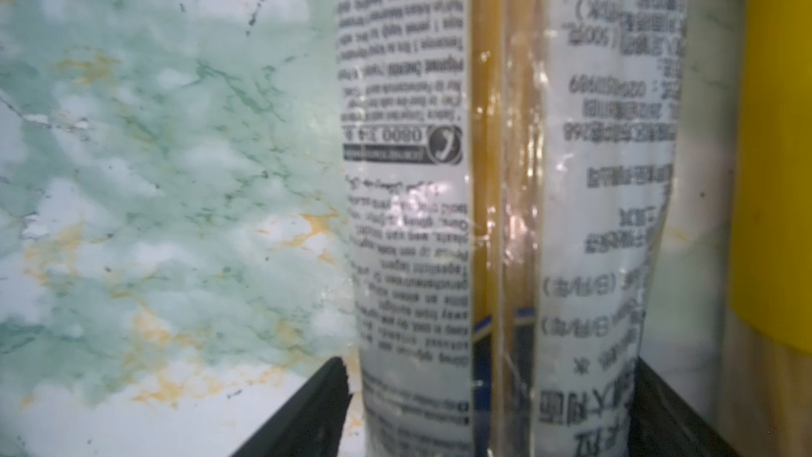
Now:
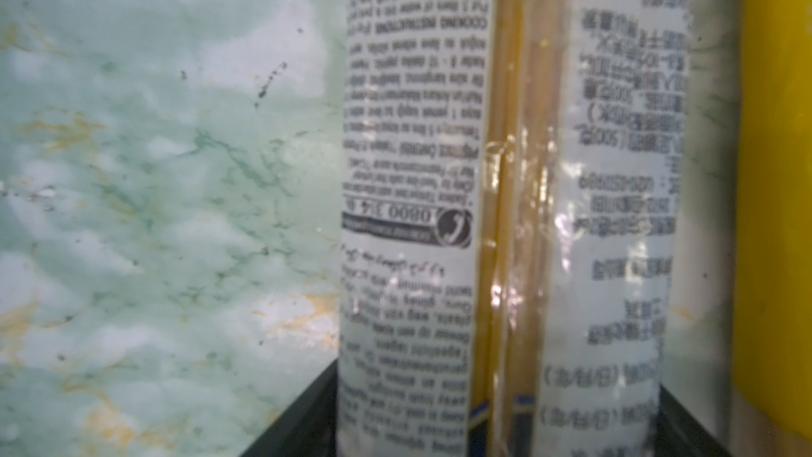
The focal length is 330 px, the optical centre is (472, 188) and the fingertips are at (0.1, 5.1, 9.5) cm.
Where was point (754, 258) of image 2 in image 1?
[750, 168]
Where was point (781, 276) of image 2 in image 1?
[776, 183]
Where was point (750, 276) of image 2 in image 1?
[746, 188]
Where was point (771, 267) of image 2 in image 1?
[765, 175]
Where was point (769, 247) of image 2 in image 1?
[764, 153]
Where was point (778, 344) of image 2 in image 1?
[769, 256]
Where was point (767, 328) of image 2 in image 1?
[759, 241]
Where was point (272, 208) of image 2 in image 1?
[268, 133]
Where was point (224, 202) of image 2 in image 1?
[226, 129]
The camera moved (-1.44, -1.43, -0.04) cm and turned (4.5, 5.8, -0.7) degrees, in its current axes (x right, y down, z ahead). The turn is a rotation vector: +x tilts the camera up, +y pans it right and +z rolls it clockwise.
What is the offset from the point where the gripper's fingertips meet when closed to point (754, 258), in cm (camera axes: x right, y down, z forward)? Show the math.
In image 1: (750, 168)
Lens distortion: small, but non-square pixels can throw off triangulation
Depth ≈ 8.3 cm
Right of the camera = (x − centre x) × depth ÷ focal length = (754 − 472) × 8.3 ÷ 330 = 7.1 cm
Down from the camera = (y − centre y) × depth ÷ focal length = (258 − 188) × 8.3 ÷ 330 = 1.8 cm
From the fingertips = (right, down, depth) − fingertips = (7.1, 1.8, 8.3) − (0.1, 5.1, 9.5) = (7.0, -3.3, -1.2) cm
Would closing now pinch that exact spot? no
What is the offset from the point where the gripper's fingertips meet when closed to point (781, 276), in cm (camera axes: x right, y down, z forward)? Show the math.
In image 1: (776, 183)
Lens distortion: small, but non-square pixels can throw off triangulation
Depth ≈ 7.8 cm
Right of the camera = (x − centre x) × depth ÷ focal length = (781 − 472) × 7.8 ÷ 330 = 7.3 cm
Down from the camera = (y − centre y) × depth ÷ focal length = (276 − 188) × 7.8 ÷ 330 = 2.1 cm
From the fingertips = (right, down, depth) − fingertips = (7.3, 2.1, 7.8) − (0.1, 5.1, 9.5) = (7.2, -3.0, -1.7) cm
Would closing now pinch that exact spot? no
